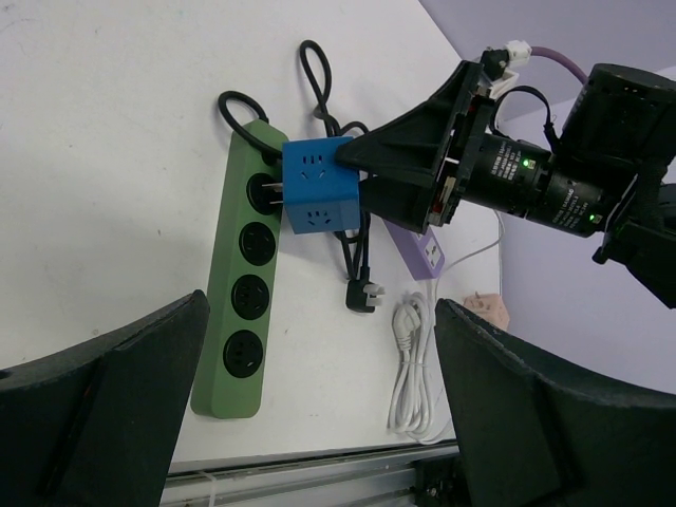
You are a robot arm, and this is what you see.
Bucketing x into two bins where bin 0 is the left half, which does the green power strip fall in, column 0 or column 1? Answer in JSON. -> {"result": "column 0"}
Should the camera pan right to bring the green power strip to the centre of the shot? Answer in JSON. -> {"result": "no"}
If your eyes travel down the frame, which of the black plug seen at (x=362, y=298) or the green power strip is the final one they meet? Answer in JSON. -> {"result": "the green power strip"}
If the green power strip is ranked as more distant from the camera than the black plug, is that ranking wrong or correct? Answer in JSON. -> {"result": "wrong"}
